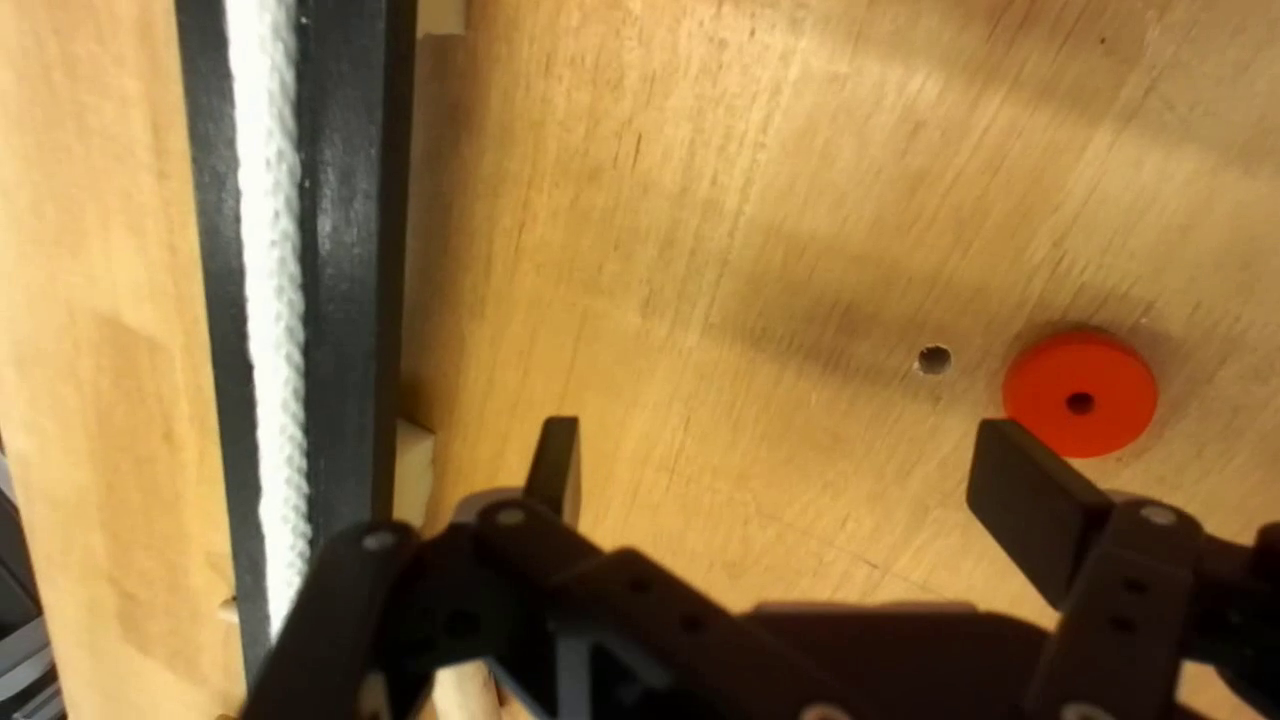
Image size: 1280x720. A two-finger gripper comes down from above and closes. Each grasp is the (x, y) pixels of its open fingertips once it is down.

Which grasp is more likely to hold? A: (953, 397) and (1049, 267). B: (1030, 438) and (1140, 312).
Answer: B

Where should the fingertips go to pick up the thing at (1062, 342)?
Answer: [[965, 409], [1194, 348]]

